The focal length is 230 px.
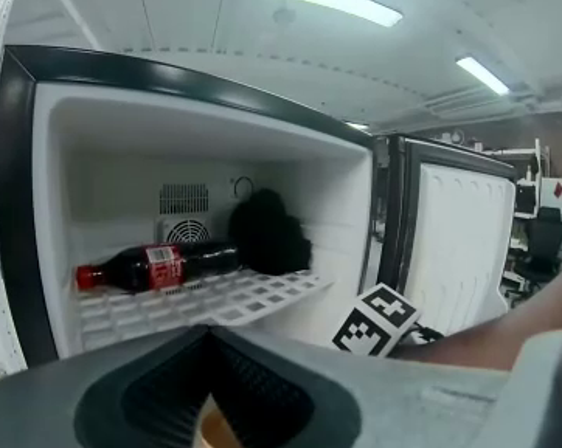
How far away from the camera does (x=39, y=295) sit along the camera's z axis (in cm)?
8.0

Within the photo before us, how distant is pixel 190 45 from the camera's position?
86.49 inches

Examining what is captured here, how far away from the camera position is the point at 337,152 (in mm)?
318

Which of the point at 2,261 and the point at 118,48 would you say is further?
the point at 118,48

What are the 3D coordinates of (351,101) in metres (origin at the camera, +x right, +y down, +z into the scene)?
(1.411, -2.221, 4.185)

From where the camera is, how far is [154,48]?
2119mm

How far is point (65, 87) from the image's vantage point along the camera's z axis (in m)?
0.074

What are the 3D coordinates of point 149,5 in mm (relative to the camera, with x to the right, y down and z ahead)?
(-1035, -2048, 1399)

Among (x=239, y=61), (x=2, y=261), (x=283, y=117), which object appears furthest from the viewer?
(x=239, y=61)

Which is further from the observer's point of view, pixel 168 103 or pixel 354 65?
pixel 354 65

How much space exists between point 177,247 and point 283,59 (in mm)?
3293

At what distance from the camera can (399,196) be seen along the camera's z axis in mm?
327

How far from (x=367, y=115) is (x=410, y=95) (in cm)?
117.4

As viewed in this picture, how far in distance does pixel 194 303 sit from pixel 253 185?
262mm

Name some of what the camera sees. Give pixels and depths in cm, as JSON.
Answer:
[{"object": "cola bottle", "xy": [156, 265], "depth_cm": 25.3}, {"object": "white grid shelf", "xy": [204, 299], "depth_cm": 27.6}]

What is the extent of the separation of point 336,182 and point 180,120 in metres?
0.275

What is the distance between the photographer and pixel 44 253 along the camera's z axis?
8.0 cm

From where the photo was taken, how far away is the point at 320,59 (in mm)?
2783
